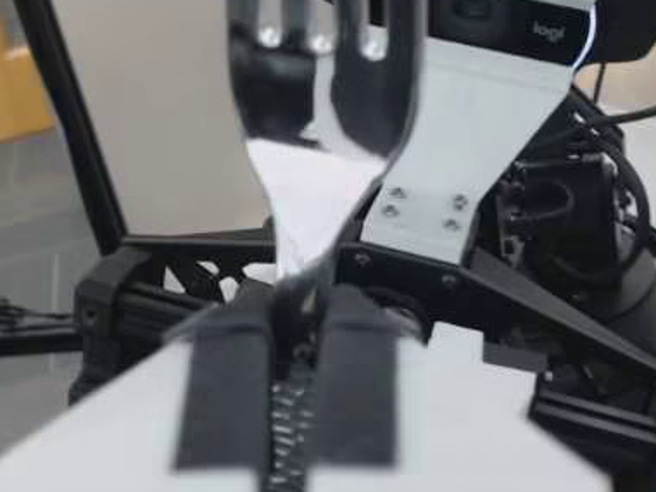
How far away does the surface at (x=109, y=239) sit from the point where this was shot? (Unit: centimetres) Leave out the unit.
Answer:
81.9
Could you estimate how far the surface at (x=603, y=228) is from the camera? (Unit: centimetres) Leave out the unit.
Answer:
56.0
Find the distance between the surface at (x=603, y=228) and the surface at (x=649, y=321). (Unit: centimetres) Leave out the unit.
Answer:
6.8
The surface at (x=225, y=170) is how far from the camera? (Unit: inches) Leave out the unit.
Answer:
33.6
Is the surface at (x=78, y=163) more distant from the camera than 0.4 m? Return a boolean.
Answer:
True
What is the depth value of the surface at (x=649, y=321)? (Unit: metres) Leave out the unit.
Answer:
0.592
